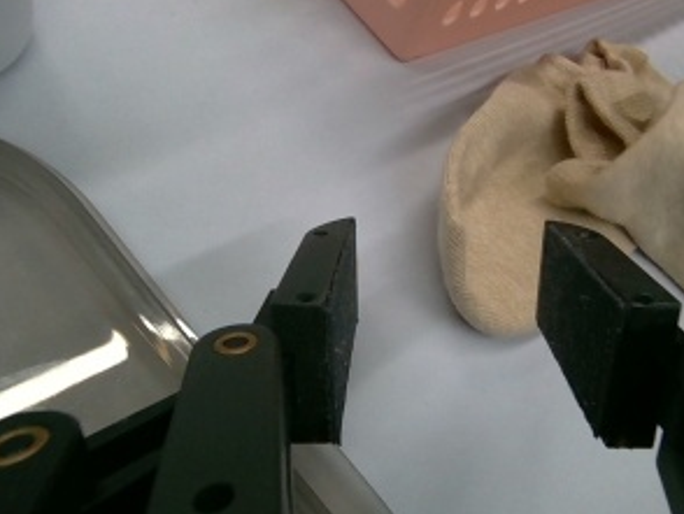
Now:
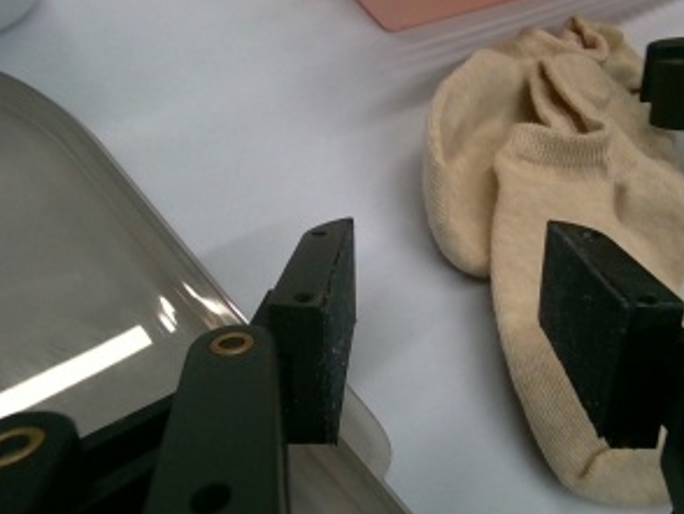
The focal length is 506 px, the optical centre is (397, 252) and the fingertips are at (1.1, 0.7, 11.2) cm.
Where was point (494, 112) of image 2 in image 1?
[514, 150]
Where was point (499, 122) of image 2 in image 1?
[519, 159]
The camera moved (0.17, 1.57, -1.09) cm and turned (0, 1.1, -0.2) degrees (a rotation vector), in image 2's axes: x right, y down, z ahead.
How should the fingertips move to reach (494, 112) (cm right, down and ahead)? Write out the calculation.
Same point in image 1: (514, 150)
Lens distortion: small
Corrected for the turn = (514, 150) rotated by (0, -1.1, 0.2) degrees = (504, 151)
Parallax in y = 151 - 112 = 39 px
Pixels from centre = 151 - 252 = -101 px
Depth = (focal length * move down - pixels from centre * move ahead) / parallax = (506 * 1.57 - (-101) * (-1.09)) / 39 = (794.42 - 110.09) / 39 = 684.33 / 39 = 17.5 cm
Right of the camera = (x - centre x) * depth / focal length = (494 - 397) * 17.5 / 506 = 3.4 cm
Down from the camera = (y - centre y) * depth / focal length = (112 - 252) * 17.5 / 506 = -4.8 cm
Offset = (right, down, depth) - fingertips = (3.4, -4.8, 17.5) - (1.1, 0.7, 11.2) = (2.3, -5.5, 6.3) cm
If I closed now, would that point be between the fingertips? no
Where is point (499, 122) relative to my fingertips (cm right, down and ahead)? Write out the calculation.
Same point in image 1: (519, 159)
Lens distortion: small
Corrected for the turn = (519, 159) rotated by (0, -1.1, 0.2) degrees = (509, 160)
Parallax in y = 160 - 122 = 38 px
Pixels from centre = 160 - 252 = -92 px
Depth = (focal length * move down - pixels from centre * move ahead) / parallax = (506 * 1.57 - (-92) * (-1.09)) / 38 = (794.42 - 100.28) / 38 = 694.14 / 38 = 18.3 cm
Right of the camera = (x - centre x) * depth / focal length = (499 - 397) * 18.3 / 506 = 3.7 cm
Down from the camera = (y - centre y) * depth / focal length = (122 - 252) * 18.3 / 506 = -4.7 cm
Offset = (right, down, depth) - fingertips = (3.7, -4.7, 18.3) - (1.1, 0.7, 11.2) = (2.6, -5.4, 7.1) cm
If I closed now, would that point be between the fingertips? no
